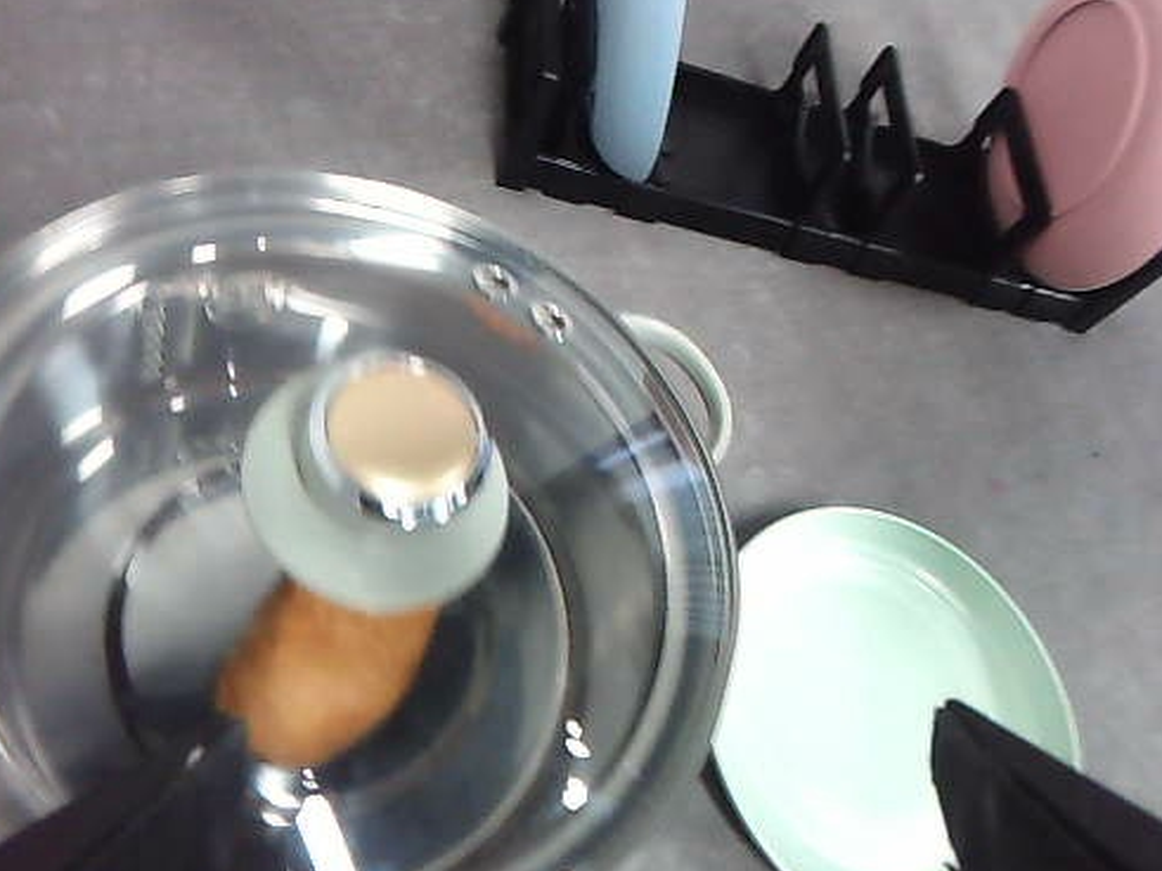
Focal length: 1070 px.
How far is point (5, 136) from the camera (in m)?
0.49
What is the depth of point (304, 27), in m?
0.58
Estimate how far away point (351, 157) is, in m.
0.55
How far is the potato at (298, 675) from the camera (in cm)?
33.5
